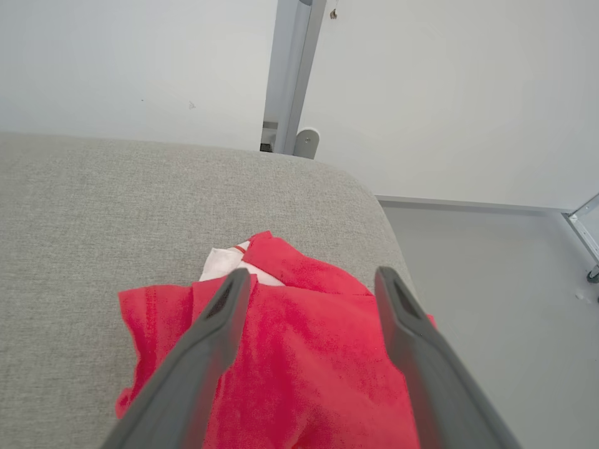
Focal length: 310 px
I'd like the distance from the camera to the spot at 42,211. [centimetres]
26.6
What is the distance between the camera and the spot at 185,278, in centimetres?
25.9
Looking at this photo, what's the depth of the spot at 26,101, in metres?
0.404
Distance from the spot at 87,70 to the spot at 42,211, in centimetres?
23.4
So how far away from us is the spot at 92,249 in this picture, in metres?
0.254
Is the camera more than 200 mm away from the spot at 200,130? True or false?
True.
